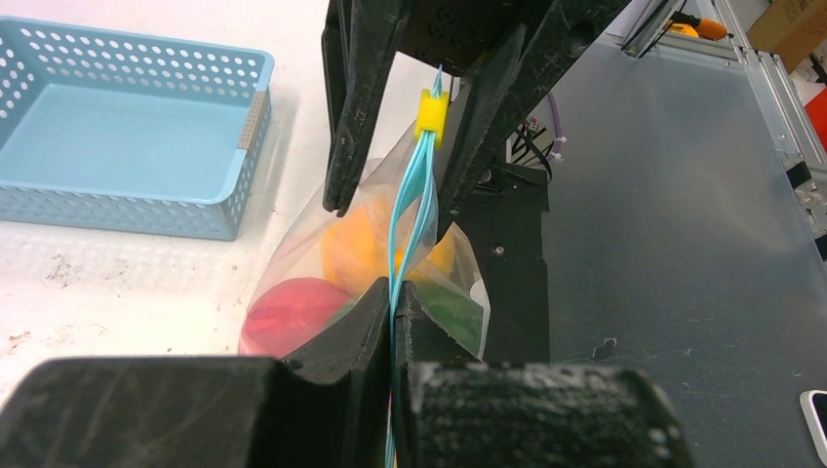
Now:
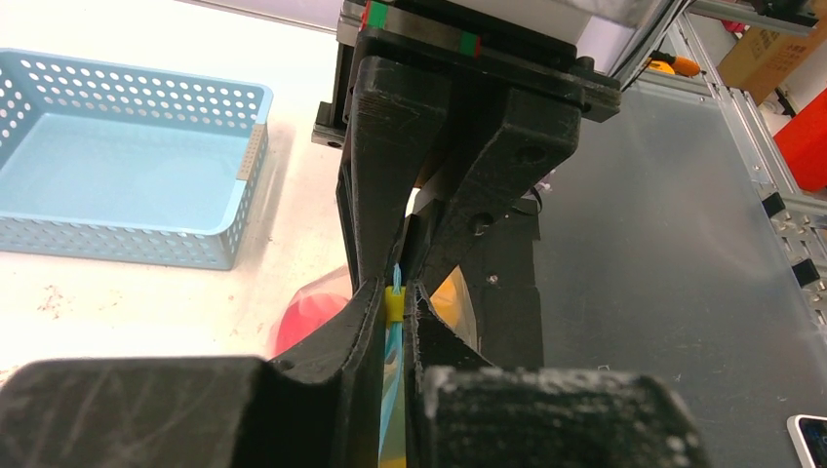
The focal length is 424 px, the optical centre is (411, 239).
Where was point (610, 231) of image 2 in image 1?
[622, 202]
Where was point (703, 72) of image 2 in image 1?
[730, 35]
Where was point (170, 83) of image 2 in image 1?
[170, 51]
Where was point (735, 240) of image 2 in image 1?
[755, 212]
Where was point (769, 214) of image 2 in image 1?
[794, 185]
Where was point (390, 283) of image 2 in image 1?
moved
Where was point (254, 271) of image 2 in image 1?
[257, 242]
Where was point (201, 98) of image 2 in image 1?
[202, 67]
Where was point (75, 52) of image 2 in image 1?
[73, 19]
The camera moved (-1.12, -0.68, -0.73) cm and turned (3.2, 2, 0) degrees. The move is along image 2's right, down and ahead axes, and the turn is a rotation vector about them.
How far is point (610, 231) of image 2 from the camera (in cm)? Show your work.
Match in image 1: (622, 202)
Lens distortion: small
Corrected for the turn = (622, 202) rotated by (-3.2, -2, 0) degrees = (603, 226)
Shift in x = 603 − 610 = -7 px, too small to triangulate
Estimated depth ≈ 56.0 cm
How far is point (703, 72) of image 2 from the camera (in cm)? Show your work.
Match in image 1: (730, 35)
Lens distortion: small
Corrected for the turn = (730, 35) rotated by (-3.2, -2, 0) degrees = (700, 68)
Shift in y = 68 − 72 = -4 px, too small to triangulate
Estimated depth ≈ 85.9 cm
